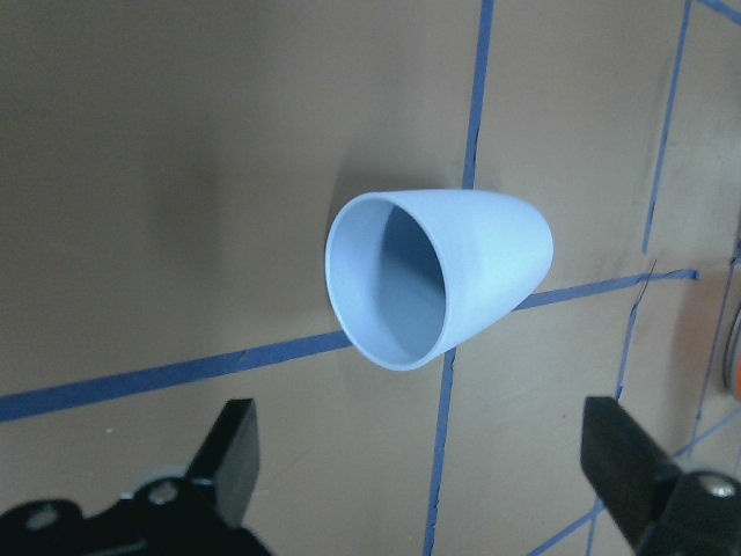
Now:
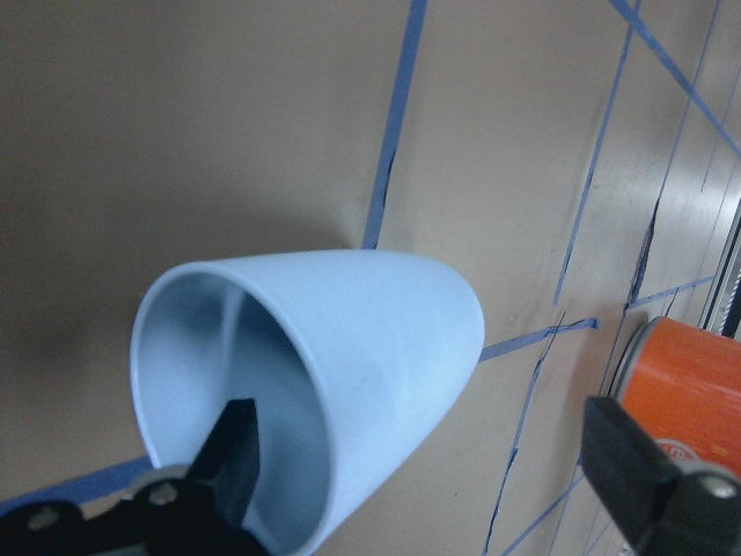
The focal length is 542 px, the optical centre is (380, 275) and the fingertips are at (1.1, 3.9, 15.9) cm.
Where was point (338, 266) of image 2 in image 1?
[450, 197]
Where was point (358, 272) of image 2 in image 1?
[463, 201]
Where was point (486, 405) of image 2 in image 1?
[584, 339]
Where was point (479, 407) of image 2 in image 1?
[577, 339]
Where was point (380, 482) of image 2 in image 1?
[478, 324]
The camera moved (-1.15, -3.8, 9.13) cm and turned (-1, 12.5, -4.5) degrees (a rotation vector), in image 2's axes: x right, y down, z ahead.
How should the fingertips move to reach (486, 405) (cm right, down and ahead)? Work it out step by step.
In image 1: (584, 339)
Lens distortion: small
Corrected for the turn = (584, 339) rotated by (1, -12.5, 4.5) degrees = (452, 337)
Parallax in y = 337 - 405 = -68 px
Pixels from centre = 337 - 275 = 62 px
Depth = (focal length * move down - pixels from centre * move ahead) / parallax = (542 * (-3.8) - 62 * 9.13) / (-68) = (-2059.6 - 566.06) / (-68) = -2625.66 / (-68) = 38.6 cm
Right of the camera = (x - centre x) * depth / focal length = (486 - 380) * 38.6 / 542 = 7.5 cm
Down from the camera = (y - centre y) * depth / focal length = (405 - 275) * 38.6 / 542 = 9.3 cm
Offset = (right, down, depth) - fingertips = (7.5, 9.3, 38.6) - (1.1, 3.9, 15.9) = (6.4, 5.4, 22.7) cm
Between the fingers? no
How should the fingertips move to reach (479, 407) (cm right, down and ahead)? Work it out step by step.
In image 1: (577, 339)
Lens distortion: small
Corrected for the turn = (577, 339) rotated by (1, -12.5, 4.5) degrees = (446, 336)
Parallax in y = 336 - 407 = -71 px
Pixels from centre = 336 - 275 = 61 px
Depth = (focal length * move down - pixels from centre * move ahead) / parallax = (542 * (-3.8) - 61 * 9.13) / (-71) = (-2059.6 - 556.93) / (-71) = -2616.53 / (-71) = 36.9 cm
Right of the camera = (x - centre x) * depth / focal length = (479 - 380) * 36.9 / 542 = 6.7 cm
Down from the camera = (y - centre y) * depth / focal length = (407 - 275) * 36.9 / 542 = 9.0 cm
Offset = (right, down, depth) - fingertips = (6.7, 9.0, 36.9) - (1.1, 3.9, 15.9) = (5.6, 5.1, 21.0) cm
Between the fingers? no
